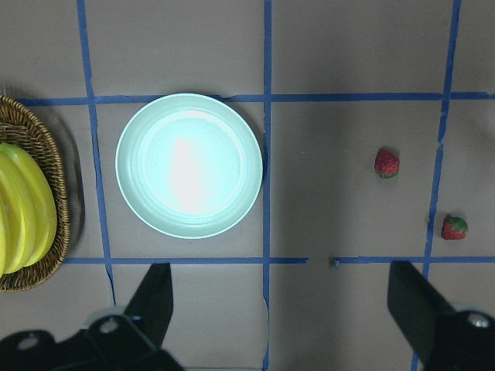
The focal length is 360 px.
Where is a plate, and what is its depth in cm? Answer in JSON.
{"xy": [189, 168], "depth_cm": 49.8}
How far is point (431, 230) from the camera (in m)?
0.524
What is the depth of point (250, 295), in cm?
55.0
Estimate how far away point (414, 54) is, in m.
0.466
